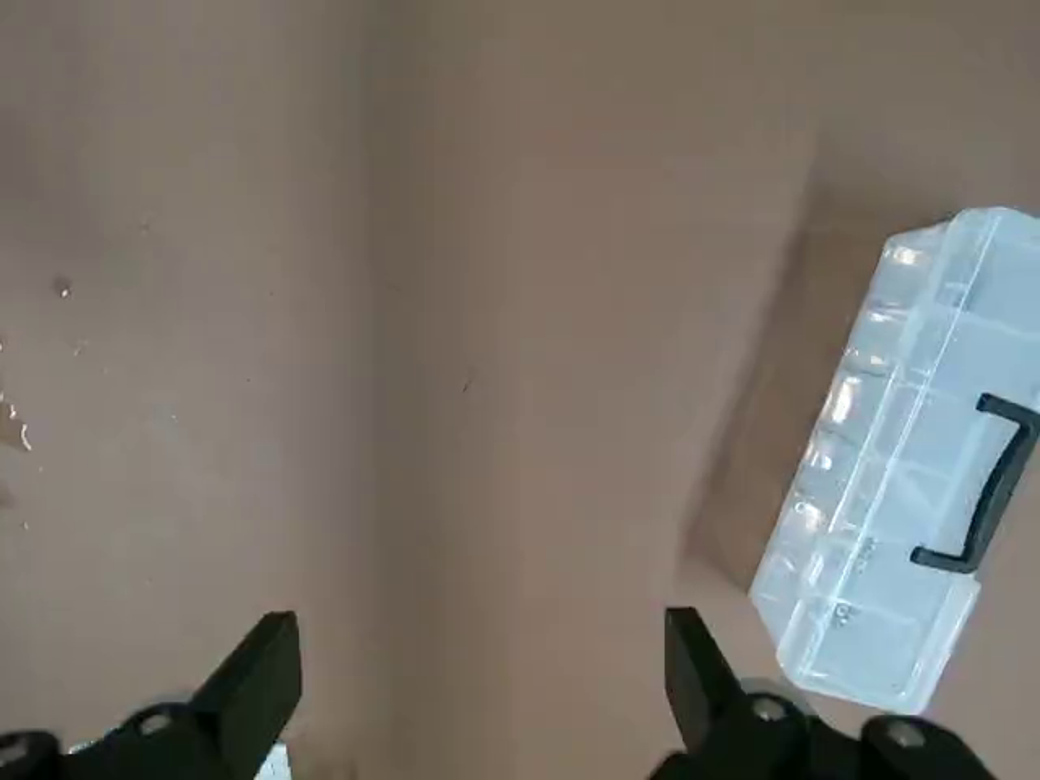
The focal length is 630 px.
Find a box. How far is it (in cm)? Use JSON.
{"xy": [904, 545], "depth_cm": 46.5}
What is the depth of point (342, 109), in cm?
51.8
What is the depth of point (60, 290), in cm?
55.3
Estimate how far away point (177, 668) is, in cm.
61.2
